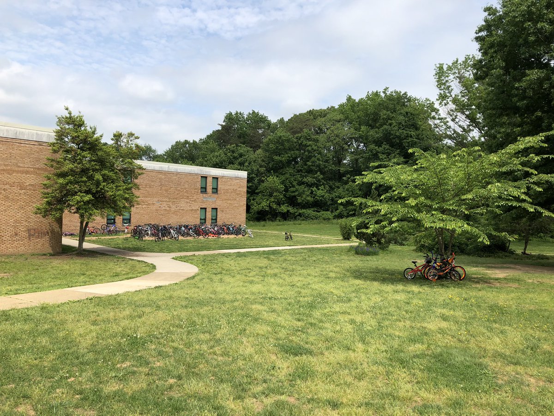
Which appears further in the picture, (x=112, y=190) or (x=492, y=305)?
(x=112, y=190)

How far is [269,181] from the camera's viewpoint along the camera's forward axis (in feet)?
195

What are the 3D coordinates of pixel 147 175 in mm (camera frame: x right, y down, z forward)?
(-11795, -2954, 33844)

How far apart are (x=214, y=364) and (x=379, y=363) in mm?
2212

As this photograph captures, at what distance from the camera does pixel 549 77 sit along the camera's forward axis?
14.9 m

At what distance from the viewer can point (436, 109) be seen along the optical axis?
132 ft

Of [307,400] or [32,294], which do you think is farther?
[32,294]

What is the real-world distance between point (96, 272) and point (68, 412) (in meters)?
10.1

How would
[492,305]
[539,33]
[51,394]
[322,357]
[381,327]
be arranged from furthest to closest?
1. [539,33]
2. [492,305]
3. [381,327]
4. [322,357]
5. [51,394]

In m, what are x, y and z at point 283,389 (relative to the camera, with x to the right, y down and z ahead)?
(0.08, 2.06, 4.25)

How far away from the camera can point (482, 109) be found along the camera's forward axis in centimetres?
1897

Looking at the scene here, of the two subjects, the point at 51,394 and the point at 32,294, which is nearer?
the point at 51,394

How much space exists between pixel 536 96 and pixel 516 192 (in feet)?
24.2

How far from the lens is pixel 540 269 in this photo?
16.2 m

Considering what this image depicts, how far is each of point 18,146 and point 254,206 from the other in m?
43.6

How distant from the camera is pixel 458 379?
15.0ft

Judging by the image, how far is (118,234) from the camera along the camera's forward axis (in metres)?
31.8

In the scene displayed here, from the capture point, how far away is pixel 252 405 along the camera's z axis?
12.7 ft

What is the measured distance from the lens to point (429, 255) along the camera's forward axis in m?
12.5

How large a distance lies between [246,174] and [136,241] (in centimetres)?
1711

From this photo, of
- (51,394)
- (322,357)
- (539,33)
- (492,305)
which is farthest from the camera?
(539,33)

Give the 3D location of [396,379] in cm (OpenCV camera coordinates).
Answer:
(146, 209, 456)

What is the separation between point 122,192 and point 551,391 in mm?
16513
